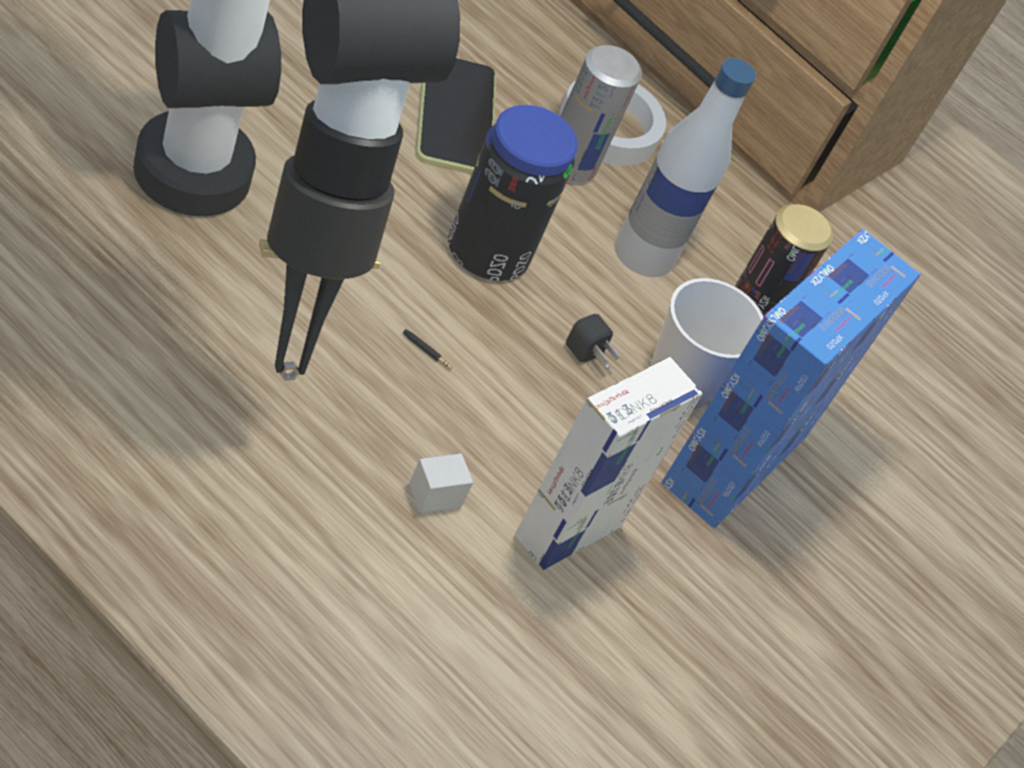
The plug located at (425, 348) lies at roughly 1.50 m from the camera.
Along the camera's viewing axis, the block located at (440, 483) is 1.38 m out.
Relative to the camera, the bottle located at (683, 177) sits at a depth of 1.54 m.
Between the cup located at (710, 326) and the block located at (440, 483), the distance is 0.32 m.
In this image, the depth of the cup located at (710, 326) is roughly 1.56 m.
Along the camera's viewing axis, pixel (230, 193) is 1.51 m out.
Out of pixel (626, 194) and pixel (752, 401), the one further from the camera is pixel (626, 194).
